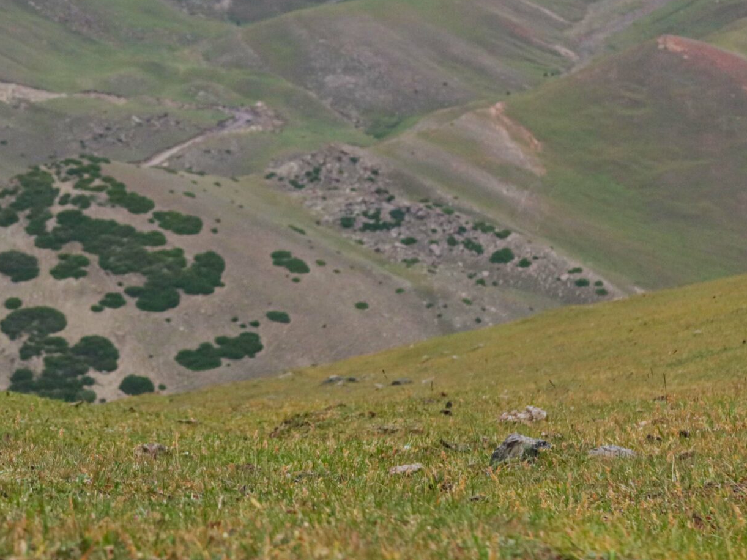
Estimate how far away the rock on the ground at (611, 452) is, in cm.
1074.2
